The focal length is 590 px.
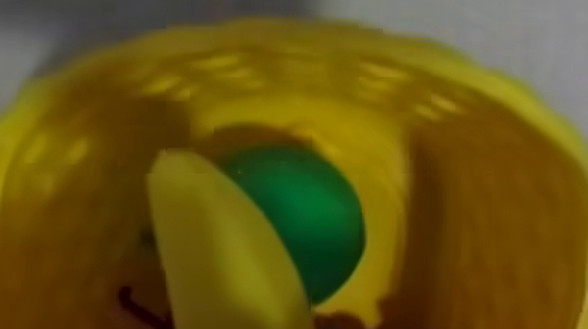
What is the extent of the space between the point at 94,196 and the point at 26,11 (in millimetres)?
130

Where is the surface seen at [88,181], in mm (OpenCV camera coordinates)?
(-74, 6, 201)

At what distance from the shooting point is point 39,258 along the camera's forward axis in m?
0.190

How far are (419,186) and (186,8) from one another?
5.32 inches

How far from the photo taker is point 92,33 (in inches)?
10.69

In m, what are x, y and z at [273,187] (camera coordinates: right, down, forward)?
(-0.007, 0.008, 0.213)

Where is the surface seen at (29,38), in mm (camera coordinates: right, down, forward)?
(-135, -66, 273)

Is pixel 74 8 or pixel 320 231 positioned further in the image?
pixel 74 8

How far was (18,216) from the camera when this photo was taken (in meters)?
0.178

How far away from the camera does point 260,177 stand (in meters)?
0.214

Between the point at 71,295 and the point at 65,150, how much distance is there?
58 millimetres

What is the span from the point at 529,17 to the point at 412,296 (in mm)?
141

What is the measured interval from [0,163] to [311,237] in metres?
0.112

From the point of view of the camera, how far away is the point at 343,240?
219mm

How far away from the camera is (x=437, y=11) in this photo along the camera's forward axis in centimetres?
26.0

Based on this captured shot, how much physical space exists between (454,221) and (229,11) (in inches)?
5.44

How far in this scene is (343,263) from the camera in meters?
0.222

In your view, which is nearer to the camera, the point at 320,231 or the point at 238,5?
the point at 320,231

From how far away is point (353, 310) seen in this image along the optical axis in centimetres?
25.3

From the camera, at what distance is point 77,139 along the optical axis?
0.190 m
